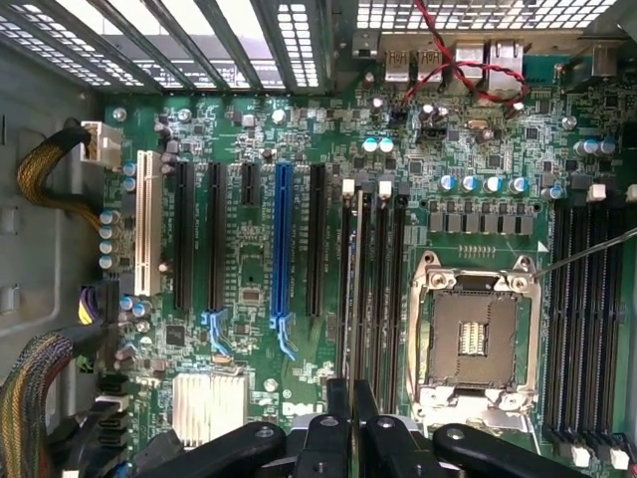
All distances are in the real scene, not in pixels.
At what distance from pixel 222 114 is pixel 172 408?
18.3 centimetres

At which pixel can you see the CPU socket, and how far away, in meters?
(478, 340), 0.234 meters

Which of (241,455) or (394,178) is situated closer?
(241,455)

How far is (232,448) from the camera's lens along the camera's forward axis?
8.4 cm

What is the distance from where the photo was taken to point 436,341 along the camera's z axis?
0.772ft

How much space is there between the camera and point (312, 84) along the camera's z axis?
8.68 inches

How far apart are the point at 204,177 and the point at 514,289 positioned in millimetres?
198

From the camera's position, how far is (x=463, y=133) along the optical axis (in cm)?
23.2

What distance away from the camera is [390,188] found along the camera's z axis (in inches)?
8.56

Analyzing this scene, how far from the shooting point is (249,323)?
0.800 ft

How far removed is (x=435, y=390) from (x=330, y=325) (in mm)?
74

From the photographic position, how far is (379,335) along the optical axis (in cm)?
23.7

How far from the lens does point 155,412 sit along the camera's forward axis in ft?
0.82

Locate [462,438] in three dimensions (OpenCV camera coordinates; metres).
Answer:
(0.034, 0.045, 0.090)

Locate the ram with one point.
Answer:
[355, 289]

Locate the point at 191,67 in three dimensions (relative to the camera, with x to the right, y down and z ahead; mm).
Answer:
(-66, -93, 204)

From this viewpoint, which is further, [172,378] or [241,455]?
[172,378]

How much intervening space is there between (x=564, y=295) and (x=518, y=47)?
14.1 cm

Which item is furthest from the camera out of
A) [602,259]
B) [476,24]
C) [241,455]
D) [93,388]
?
[93,388]
